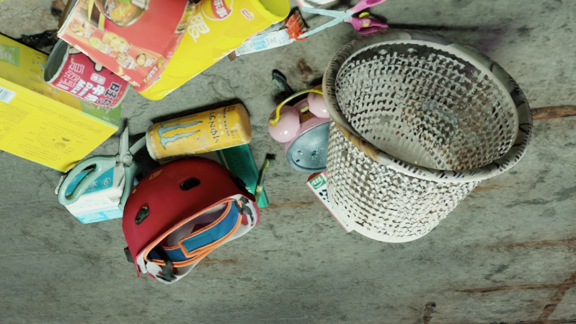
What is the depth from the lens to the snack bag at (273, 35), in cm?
80.0
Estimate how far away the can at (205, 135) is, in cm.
95.1
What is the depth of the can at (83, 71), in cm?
83.4
